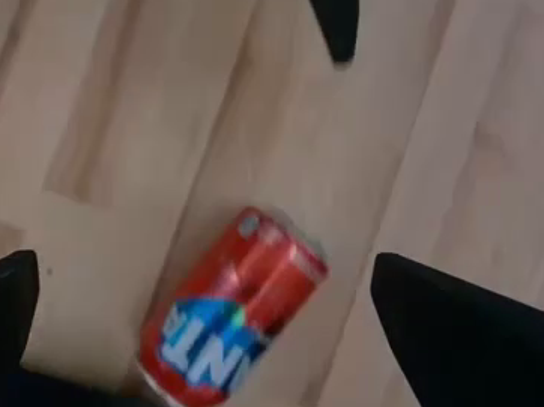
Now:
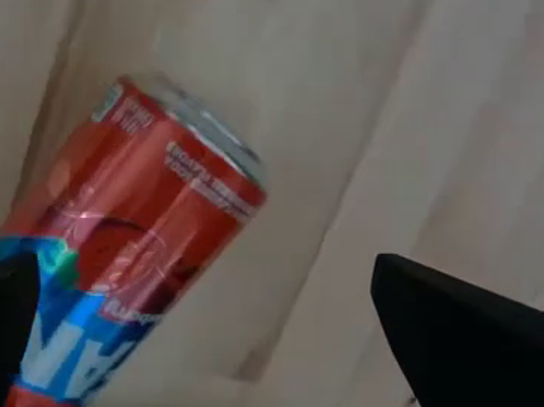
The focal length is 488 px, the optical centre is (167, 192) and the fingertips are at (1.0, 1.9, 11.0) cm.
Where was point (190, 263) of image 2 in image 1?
[287, 304]
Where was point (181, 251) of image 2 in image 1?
[285, 299]
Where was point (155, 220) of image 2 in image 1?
[271, 279]
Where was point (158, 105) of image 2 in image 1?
[270, 221]
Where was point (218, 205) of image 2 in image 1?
[304, 272]
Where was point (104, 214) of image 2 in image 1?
[243, 276]
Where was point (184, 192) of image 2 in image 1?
[286, 264]
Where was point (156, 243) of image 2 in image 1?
[272, 293]
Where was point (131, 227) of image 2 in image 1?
[257, 284]
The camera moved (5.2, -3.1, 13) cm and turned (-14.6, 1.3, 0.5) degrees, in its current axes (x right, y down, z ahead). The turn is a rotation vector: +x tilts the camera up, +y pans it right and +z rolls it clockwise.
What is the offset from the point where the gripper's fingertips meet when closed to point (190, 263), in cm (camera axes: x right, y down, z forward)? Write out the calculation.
Same point in image 1: (287, 304)
Lens distortion: small
Without the rotation = (287, 304) rotated by (14.6, -1.3, -0.5) degrees = (273, 177)
Disparity in y = 177 - 263 = -86 px
Pixels from centre = 177 - 192 = -15 px
Depth = (focal length * move down - pixels from centre * move ahead) / disparity = (488 * (-3.1) - (-15) * 13) / (-86) = (-1512.8 - (-195)) / (-86) = -1317.8 / (-86) = 15.3 cm
Right of the camera = (x - centre x) * depth / focal length = (190 - 167) * 15.3 / 488 = 0.7 cm
Down from the camera = (y - centre y) * depth / focal length = (263 - 192) * 15.3 / 488 = 2.2 cm
Offset = (right, down, depth) - fingertips = (0.7, 2.2, 15.3) - (1.0, 1.9, 11.0) = (-0.3, 0.3, 4.3) cm
Between the fingers? no
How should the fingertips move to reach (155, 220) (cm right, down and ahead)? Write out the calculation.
Same point in image 1: (271, 279)
Lens distortion: small
Without the rotation = (271, 279) rotated by (14.6, -1.3, -0.5) degrees = (258, 153)
Disparity in x = 258 - 155 = 103 px
Pixels from centre = 258 - 167 = 91 px
Depth = (focal length * move right - pixels from centre * move ahead) / disparity = (488 * 5.2 - 91 * 13) / 103 = (2537.6 - 1183) / 103 = 1354.6 / 103 = 13.2 cm
Right of the camera = (x - centre x) * depth / focal length = (155 - 167) * 13.2 / 488 = -0.3 cm
Down from the camera = (y - centre y) * depth / focal length = (220 - 192) * 13.2 / 488 = 0.8 cm
Offset = (right, down, depth) - fingertips = (-0.3, 0.8, 13.2) - (1.0, 1.9, 11.0) = (-1.3, -1.1, 2.2) cm
Between the fingers? no
